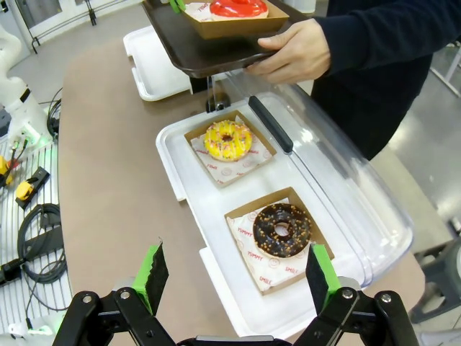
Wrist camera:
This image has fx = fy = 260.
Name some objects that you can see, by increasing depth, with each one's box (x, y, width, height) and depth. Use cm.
clear plastic lid: [221, 71, 192, 216], 25.1 cm
cardboard food tray: [183, 0, 107, 40], 32.9 cm
white plastic tray: [156, 102, 209, 236], 35.9 cm
cardboard food tray: [224, 187, 110, 108], 39.6 cm
chocolate donut: [253, 203, 59, 55], 40.2 cm
yellow donut: [204, 120, 48, 41], 50.3 cm
cardboard food tray: [184, 110, 93, 77], 53.0 cm
white plastic tray: [123, 26, 68, 75], 67.2 cm

